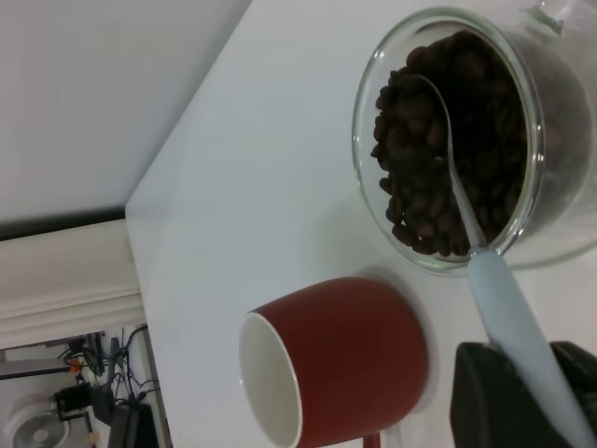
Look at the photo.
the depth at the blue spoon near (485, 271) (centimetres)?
13.6
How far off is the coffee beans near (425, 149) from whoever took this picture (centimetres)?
20.3
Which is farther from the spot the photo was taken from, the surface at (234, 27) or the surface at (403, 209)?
surface at (234, 27)
